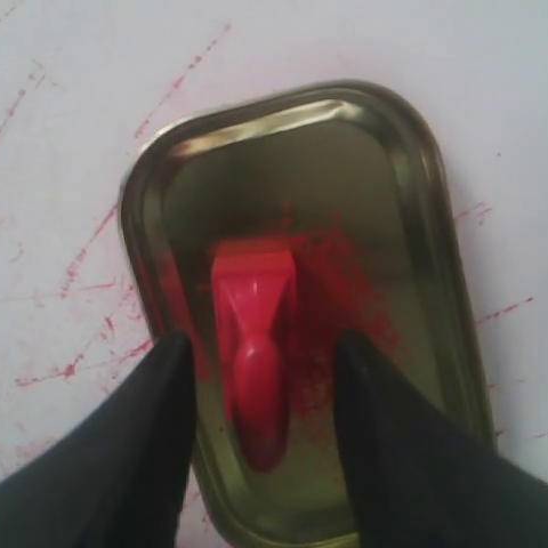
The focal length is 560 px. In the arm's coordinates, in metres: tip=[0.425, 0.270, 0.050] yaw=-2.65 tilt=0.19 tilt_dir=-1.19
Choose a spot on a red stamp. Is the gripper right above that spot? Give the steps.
Red stamp: at (254, 299)
Going straight down, the gripper lands at: (269, 406)
Error right in the image ≈ -0.003 m
Error up in the image ≈ 0.023 m
Image right, in the arm's axes = (cos(yaw), sin(yaw)) = (cos(-2.65), sin(-2.65)) = (-0.882, -0.472)
Image up, in the arm's axes = (-sin(yaw), cos(yaw)) = (0.472, -0.882)
Move = error right · image right + error up · image up = -0.003 · (-0.882, -0.472) + 0.023 · (0.472, -0.882) = (0.014, -0.019) m
Goal = tip + move = (0.425, 0.270) + (0.014, -0.019) = (0.439, 0.251) m
Length of the move = √(0.014² + (-0.019)²) = 0.024 m
Lined up (within 0.02 m)? 0.024 ≥ 0.02, so no
